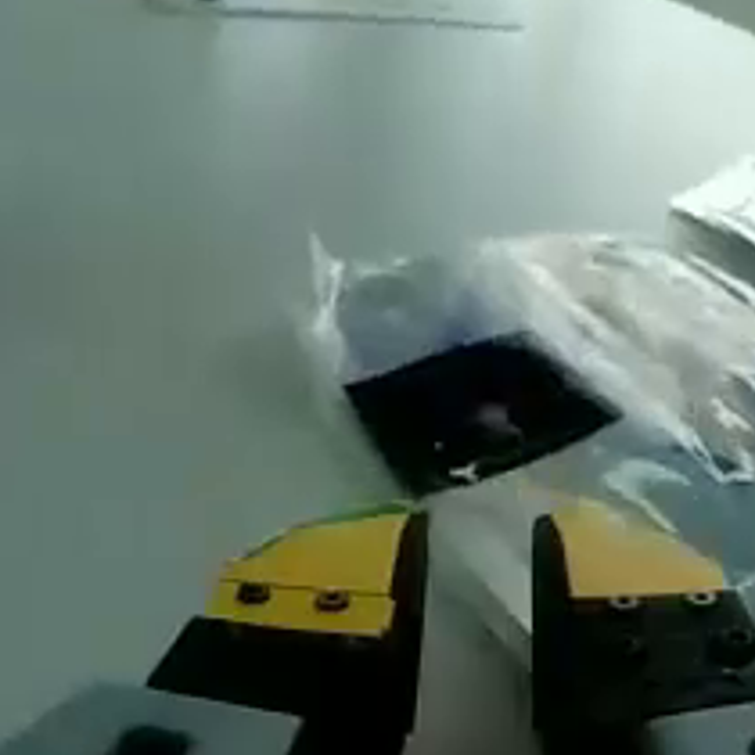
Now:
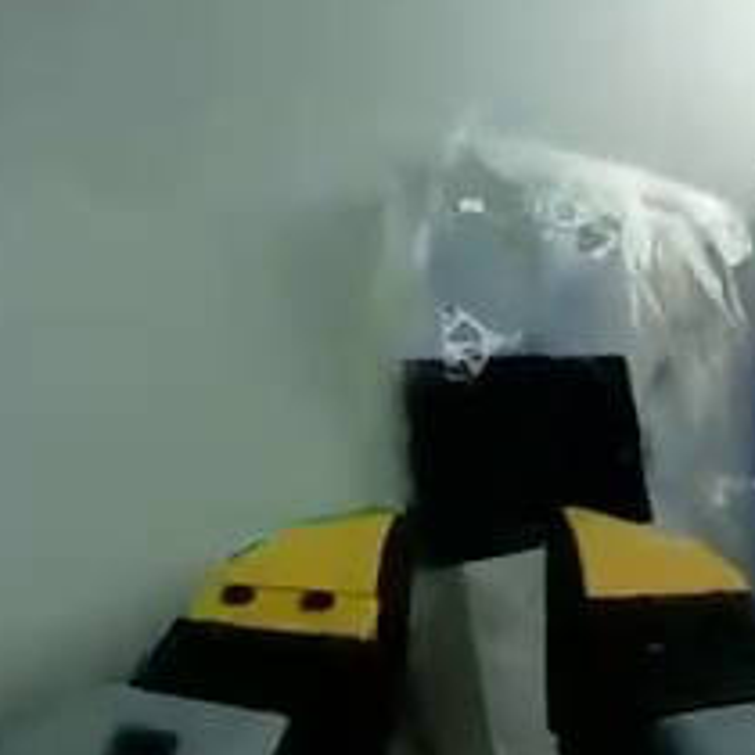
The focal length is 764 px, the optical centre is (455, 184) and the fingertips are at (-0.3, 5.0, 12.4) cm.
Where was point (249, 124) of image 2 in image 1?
[180, 306]
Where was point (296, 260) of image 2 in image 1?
[237, 363]
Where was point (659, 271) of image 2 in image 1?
[557, 281]
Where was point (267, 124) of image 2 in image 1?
[193, 302]
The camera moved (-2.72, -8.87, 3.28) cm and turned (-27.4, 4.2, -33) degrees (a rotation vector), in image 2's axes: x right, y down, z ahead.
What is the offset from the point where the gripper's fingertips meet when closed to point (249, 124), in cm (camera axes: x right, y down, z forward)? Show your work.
In image 1: (180, 306)
Lens distortion: large, but it has little effect on this depth
With the camera's turn undone = (180, 306) rotated by (27.4, -4.2, 33) degrees = (175, -266)
Parallax in y = -266 - 124 = -390 px
Pixels from centre = -266 - 184 = -450 px
Depth = (focal length * move down - pixels from centre * move ahead) / parallax = (764 * (-8.87) - (-450) * 3.28) / (-390) = (-6776.68 - (-1476)) / (-390) = -5300.68 / (-390) = 13.6 cm
Right of the camera = (x - centre x) * depth / focal length = (249 - 455) * 13.6 / 764 = -3.7 cm
Down from the camera = (y - centre y) * depth / focal length = (124 - 184) * 13.6 / 764 = -1.1 cm
From the fingertips = (right, down, depth) - fingertips = (-3.7, -1.1, 13.6) - (-0.3, 5.0, 12.4) = (-3.4, -6.1, 1.2) cm
Between the fingers? no
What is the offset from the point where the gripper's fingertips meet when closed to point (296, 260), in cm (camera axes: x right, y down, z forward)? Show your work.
In image 1: (237, 363)
Lens distortion: small
With the camera's turn undone = (237, 363) rotated by (27.4, -4.2, 33) degrees = (207, -167)
Parallax in y = -167 - 260 = -427 px
Pixels from centre = -167 - 184 = -351 px
Depth = (focal length * move down - pixels from centre * move ahead) / parallax = (764 * (-8.87) - (-351) * 3.28) / (-427) = (-6776.68 - (-1151.28)) / (-427) = -5625.4 / (-427) = 13.2 cm
Right of the camera = (x - centre x) * depth / focal length = (296 - 455) * 13.2 / 764 = -2.7 cm
Down from the camera = (y - centre y) * depth / focal length = (260 - 184) * 13.2 / 764 = 1.3 cm
From the fingertips = (right, down, depth) - fingertips = (-2.7, 1.3, 13.2) - (-0.3, 5.0, 12.4) = (-2.4, -3.7, 0.8) cm
Between the fingers? no
